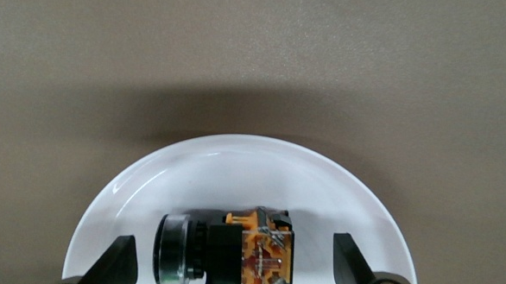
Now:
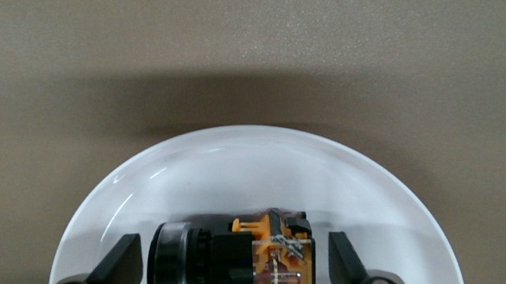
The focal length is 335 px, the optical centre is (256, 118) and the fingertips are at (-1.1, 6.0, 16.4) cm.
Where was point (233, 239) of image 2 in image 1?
[226, 229]
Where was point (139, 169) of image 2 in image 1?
[147, 168]
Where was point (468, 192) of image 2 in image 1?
[424, 200]
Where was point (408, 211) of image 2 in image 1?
[374, 214]
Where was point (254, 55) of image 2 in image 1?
[251, 76]
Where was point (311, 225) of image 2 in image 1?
[292, 221]
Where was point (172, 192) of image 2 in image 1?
[175, 188]
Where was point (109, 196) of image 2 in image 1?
[120, 190]
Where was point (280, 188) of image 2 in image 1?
[267, 189]
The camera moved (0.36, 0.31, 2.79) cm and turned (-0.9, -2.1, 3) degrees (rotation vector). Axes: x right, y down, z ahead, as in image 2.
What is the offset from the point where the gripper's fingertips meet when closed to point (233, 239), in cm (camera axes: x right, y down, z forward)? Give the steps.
Match in image 1: (226, 229)
Lens distortion: small
With the camera's turn undone = (226, 229) rotated by (0.9, 2.1, -3) degrees = (244, 224)
Disparity in y = 224 - 239 = -15 px
Pixels from centre = 224 - 118 = 106 px
Depth = (focal length * move down - pixels from centre * move ahead) / disparity = (335 * 0.31 - 106 * 2.79) / (-15) = (103.85 - 295.74) / (-15) = -191.89 / (-15) = 12.8 cm
Right of the camera = (x - centre x) * depth / focal length = (233 - 256) * 12.8 / 335 = -0.9 cm
Down from the camera = (y - centre y) * depth / focal length = (239 - 118) * 12.8 / 335 = 4.6 cm
From the fingertips = (right, down, depth) - fingertips = (-0.9, 4.6, 12.8) - (-1.1, 6.0, 16.4) = (0.2, -1.4, -3.6) cm
If I closed now, would that point be between the fingertips? maybe
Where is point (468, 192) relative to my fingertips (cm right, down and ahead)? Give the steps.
Match in image 1: (424, 200)
Lens distortion: small
With the camera's turn undone = (424, 200) rotated by (0.9, 2.1, -3) degrees = (443, 187)
Disparity in x = 443 - 468 = -25 px
Pixels from centre = 443 - 256 = 187 px
Depth = (focal length * move right - pixels from centre * move ahead) / disparity = (335 * 0.36 - 187 * 2.79) / (-25) = (120.6 - 521.73) / (-25) = -401.13 / (-25) = 16.0 cm
Right of the camera = (x - centre x) * depth / focal length = (468 - 256) * 16.0 / 335 = 10.1 cm
Down from the camera = (y - centre y) * depth / focal length = (192 - 118) * 16.0 / 335 = 3.5 cm
From the fingertips = (right, down, depth) - fingertips = (10.1, 3.5, 16.0) - (-1.1, 6.0, 16.4) = (11.2, -2.5, -0.4) cm
If I closed now, would that point be between the fingertips? no
